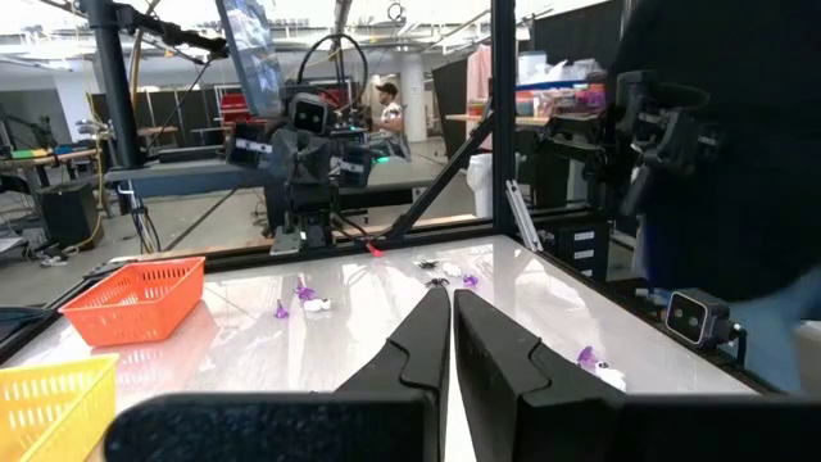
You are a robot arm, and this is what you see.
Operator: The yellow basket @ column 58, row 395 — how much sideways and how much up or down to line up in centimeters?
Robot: left: 32.0 centimeters / down: 19.7 centimeters
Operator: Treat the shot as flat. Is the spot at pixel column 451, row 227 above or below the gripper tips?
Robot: above
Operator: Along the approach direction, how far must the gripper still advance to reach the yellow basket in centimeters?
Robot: around 19.1 centimeters
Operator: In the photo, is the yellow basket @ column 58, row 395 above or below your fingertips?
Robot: below
